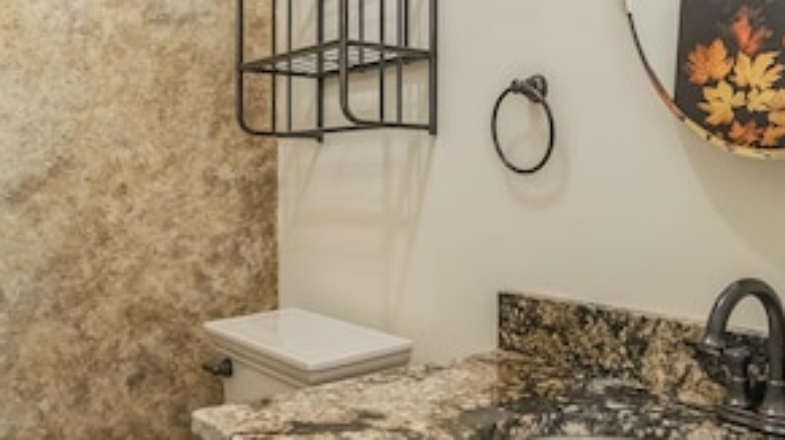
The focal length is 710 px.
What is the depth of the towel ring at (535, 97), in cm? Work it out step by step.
Opposite edges: (523, 77), (523, 176)
Physical span: about 17.7 cm
Apparent span = 176 - 77 = 99 px
Depth = focal length * physical span / apparent span = 710 * 17.7 / 99 = 126.9 cm
